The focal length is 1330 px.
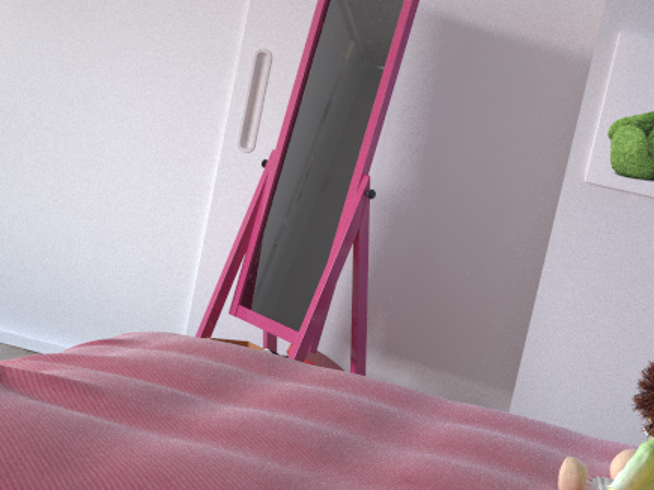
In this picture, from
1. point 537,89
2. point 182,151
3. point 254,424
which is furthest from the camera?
point 182,151

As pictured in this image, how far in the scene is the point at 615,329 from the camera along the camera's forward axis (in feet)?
12.9

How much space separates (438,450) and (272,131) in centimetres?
226

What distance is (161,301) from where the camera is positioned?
4719 millimetres

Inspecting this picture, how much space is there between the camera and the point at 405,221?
446 centimetres

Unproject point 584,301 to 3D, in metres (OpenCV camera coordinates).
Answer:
(0.77, 0.17, 3.96)

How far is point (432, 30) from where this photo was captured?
4.42m

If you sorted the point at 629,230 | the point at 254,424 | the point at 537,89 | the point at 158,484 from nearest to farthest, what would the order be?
the point at 158,484 → the point at 254,424 → the point at 629,230 → the point at 537,89

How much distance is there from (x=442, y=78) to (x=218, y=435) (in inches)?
94.0

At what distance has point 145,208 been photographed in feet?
15.5

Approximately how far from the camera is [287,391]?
106 inches

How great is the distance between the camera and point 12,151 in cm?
484

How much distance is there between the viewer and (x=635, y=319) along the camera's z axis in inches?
154

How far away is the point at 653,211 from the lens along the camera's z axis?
3.90 metres

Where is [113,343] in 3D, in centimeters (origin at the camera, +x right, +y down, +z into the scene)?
(-48, 22, 302)

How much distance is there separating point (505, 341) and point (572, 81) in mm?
871

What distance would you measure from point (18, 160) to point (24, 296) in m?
0.48

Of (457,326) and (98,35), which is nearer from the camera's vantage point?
(457,326)

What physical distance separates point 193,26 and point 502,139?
1.13 metres

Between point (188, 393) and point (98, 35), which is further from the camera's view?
point (98, 35)

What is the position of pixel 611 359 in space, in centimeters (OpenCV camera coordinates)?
(85, 34, 394)

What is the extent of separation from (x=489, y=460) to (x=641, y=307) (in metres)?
1.60

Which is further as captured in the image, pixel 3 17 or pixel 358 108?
pixel 3 17
